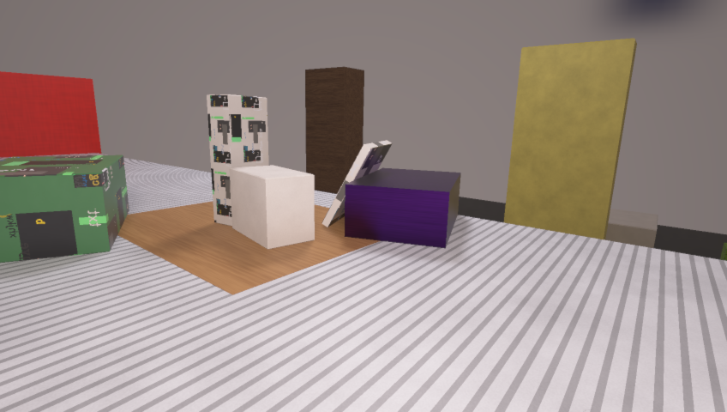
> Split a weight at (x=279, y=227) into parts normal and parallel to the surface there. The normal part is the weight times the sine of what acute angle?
0 deg.
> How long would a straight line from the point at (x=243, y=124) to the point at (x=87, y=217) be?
5.9 inches.
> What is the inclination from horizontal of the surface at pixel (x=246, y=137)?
90 deg.
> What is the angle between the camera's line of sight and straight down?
78 deg.
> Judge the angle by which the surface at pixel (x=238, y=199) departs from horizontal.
90 deg.
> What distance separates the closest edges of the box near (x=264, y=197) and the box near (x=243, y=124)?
0.2 inches.
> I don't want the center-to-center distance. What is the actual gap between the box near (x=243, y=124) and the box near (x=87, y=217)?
3.2 inches.
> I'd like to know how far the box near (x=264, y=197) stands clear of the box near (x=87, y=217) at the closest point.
3.8 inches.
